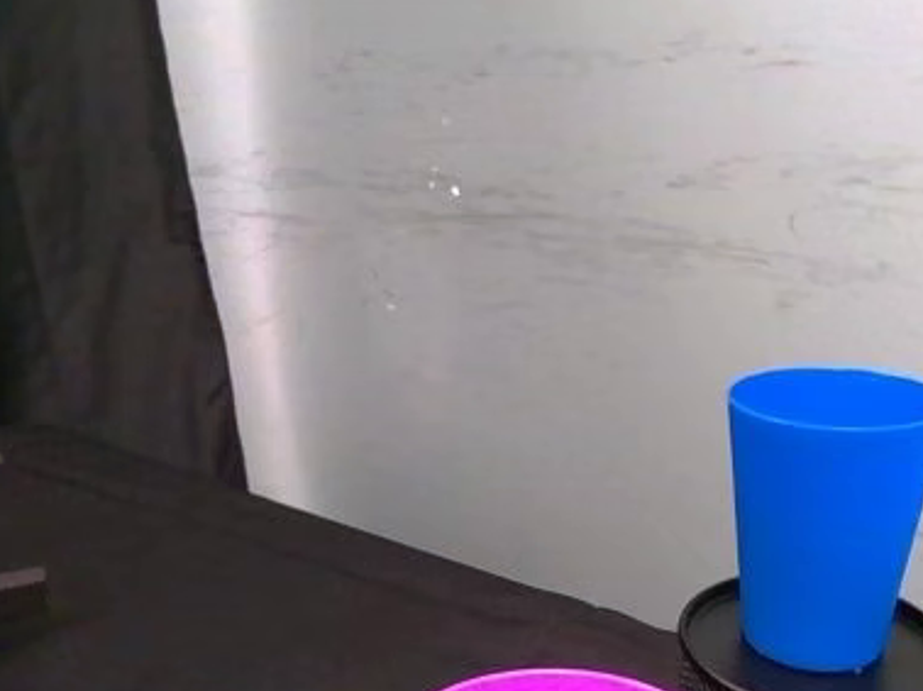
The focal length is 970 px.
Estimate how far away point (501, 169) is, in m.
0.815
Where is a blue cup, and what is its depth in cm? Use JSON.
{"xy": [831, 445], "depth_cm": 25.9}
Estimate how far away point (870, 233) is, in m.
0.652
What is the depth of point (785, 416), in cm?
30.7
